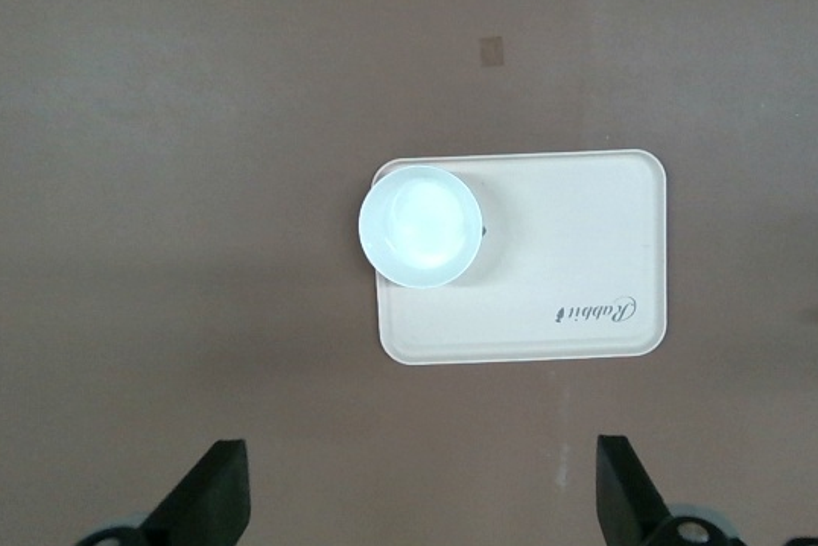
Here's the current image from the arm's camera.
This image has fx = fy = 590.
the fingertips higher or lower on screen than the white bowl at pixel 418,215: lower
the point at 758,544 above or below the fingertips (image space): below
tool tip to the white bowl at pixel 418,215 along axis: 17.5 inches
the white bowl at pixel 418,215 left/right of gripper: left
